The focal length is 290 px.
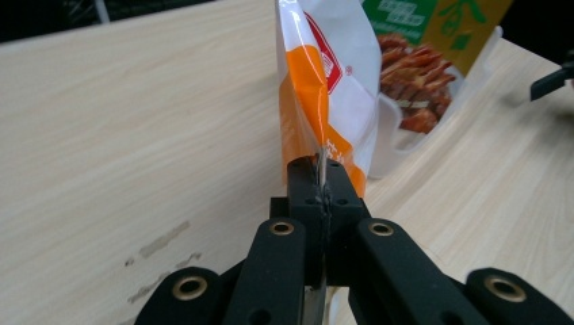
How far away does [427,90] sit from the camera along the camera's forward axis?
28.4 centimetres

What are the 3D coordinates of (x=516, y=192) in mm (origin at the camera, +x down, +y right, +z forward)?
(31, 235, 299)

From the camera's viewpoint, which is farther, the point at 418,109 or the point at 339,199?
the point at 418,109

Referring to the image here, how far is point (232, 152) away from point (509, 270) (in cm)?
25.9

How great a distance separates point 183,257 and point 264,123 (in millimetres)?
154

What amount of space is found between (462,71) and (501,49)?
337 mm

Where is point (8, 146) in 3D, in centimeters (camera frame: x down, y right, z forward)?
(-1.3, -23.5, 24.6)

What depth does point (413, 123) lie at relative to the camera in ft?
1.04

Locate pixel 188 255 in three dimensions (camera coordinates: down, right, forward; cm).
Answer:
(6.7, -7.1, 21.2)

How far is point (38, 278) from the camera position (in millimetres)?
189

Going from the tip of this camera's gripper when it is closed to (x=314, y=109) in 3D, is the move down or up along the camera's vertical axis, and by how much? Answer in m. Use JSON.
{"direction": "up", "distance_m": 0.026}

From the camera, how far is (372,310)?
0.07m

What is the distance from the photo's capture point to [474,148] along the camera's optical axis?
33.4 centimetres

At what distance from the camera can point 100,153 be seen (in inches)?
10.05

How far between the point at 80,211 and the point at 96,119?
0.10 m

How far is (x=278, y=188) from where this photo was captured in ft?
0.85

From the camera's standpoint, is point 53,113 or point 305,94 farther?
point 53,113

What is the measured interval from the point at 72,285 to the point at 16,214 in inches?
2.93

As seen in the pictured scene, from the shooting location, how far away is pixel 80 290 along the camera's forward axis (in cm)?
18.8

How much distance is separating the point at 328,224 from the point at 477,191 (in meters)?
0.28

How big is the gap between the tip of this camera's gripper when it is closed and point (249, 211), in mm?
138

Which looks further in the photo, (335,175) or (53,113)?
(53,113)

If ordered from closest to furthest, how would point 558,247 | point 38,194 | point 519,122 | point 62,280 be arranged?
point 62,280 → point 38,194 → point 558,247 → point 519,122

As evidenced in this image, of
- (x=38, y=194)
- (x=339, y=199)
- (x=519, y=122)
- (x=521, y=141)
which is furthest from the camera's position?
(x=519, y=122)

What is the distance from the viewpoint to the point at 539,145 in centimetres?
35.4

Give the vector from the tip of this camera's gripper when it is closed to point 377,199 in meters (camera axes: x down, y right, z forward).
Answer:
(0.026, 0.072, 0.155)

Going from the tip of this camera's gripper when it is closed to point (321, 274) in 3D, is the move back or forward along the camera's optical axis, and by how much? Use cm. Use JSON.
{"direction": "back", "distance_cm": 3.1}
